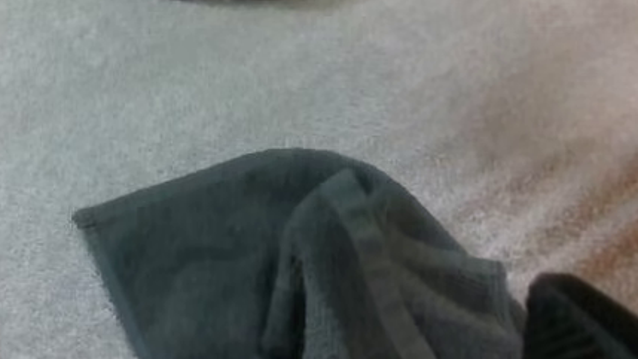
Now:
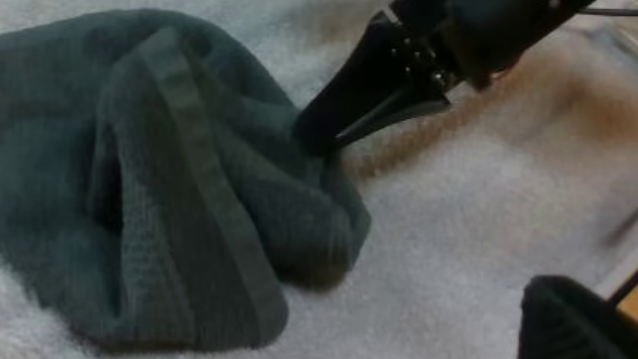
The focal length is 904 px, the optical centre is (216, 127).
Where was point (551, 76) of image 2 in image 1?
out of view
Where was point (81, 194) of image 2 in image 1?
[250, 336]
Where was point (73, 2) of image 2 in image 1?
[231, 146]
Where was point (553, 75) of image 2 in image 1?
out of view
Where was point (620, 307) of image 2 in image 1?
out of view
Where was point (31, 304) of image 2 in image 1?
out of view
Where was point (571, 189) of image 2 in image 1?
out of view
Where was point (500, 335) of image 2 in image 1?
out of view
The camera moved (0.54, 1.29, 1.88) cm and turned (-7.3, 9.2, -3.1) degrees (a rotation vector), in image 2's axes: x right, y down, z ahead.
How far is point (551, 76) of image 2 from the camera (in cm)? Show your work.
Match in image 1: out of view, so can't triangulate
Depth ≈ 58.9 cm
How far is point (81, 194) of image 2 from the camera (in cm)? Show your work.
Match in image 1: (250, 336)
Lens distortion: small
With the camera's turn undone = (250, 336) rotated by (7.3, -9.2, 3.1) degrees = (97, 216)
Shift in y = 216 - 194 = 22 px
Pixels from centre = 216 - 127 = 89 px
Depth = (focal length * move down - pixels from centre * move ahead) / shift = (904 * 1.29 - 89 * 1.88) / 22 = (1166.16 - 167.32) / 22 = 998.84 / 22 = 45.4 cm
